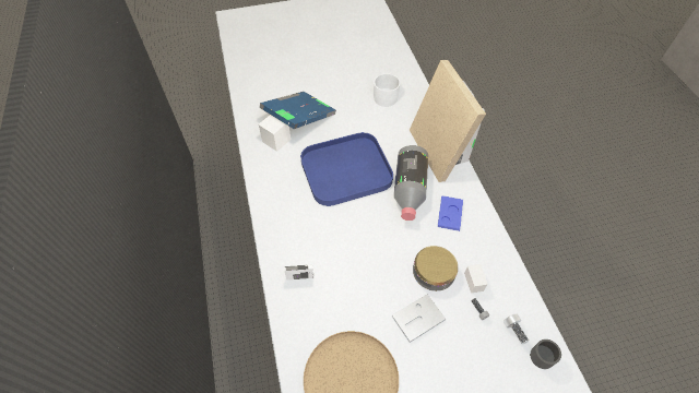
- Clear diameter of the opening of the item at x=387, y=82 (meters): 0.061
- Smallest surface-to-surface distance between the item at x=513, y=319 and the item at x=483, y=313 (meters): 0.025
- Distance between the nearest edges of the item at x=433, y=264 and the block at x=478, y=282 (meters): 0.017
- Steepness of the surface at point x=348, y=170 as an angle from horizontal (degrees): 0
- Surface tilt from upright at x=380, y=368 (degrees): 90
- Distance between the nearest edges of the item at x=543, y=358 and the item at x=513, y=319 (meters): 0.011
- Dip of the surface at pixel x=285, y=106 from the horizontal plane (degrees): 25
